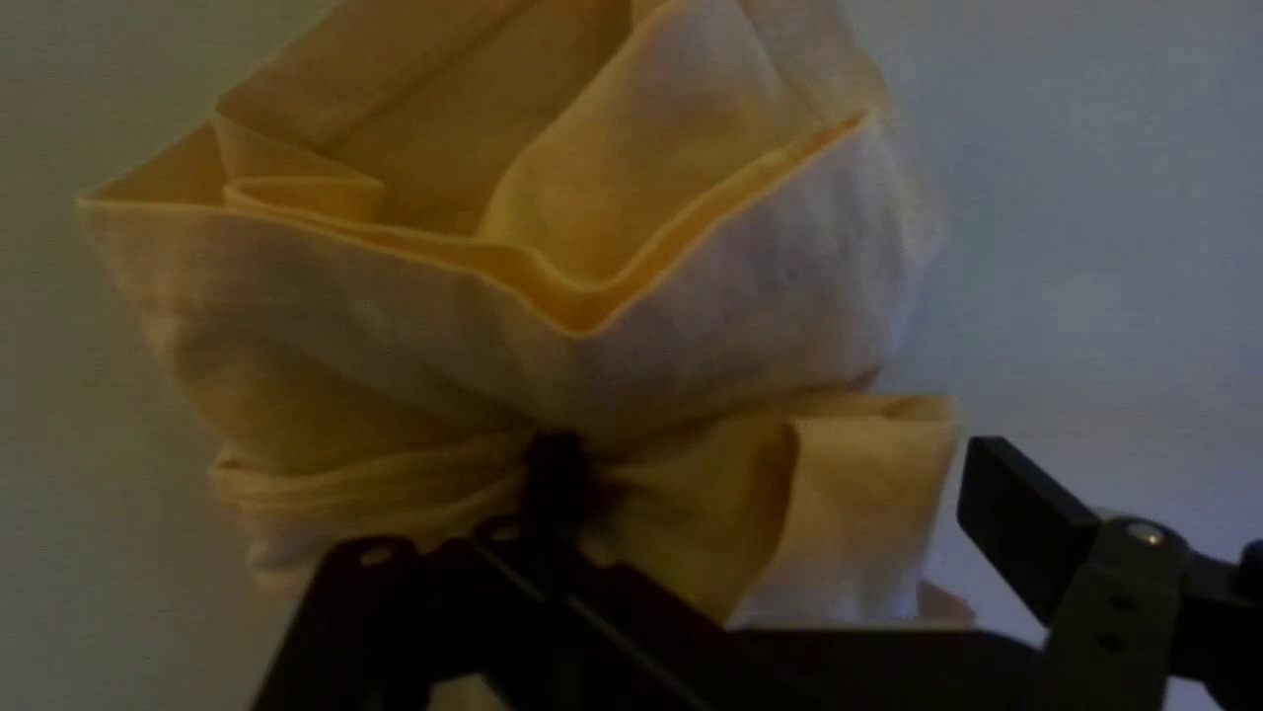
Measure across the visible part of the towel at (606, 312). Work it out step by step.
Actual size ~ 15.1 cm
Endpoints: (136, 312), (908, 312)
Apparent size = 908 - 136 = 772 px
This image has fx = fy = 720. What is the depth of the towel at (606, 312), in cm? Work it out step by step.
Depth = focal length * actual size / apparent size = 720 * 15.1 / 772 = 14.1 cm
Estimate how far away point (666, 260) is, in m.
0.128
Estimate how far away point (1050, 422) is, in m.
0.180
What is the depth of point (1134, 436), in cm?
18.2
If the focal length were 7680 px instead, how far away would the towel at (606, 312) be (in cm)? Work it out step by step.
Depth = focal length * actual size / apparent size = 7680 * 15.1 / 772 = 150.2 cm
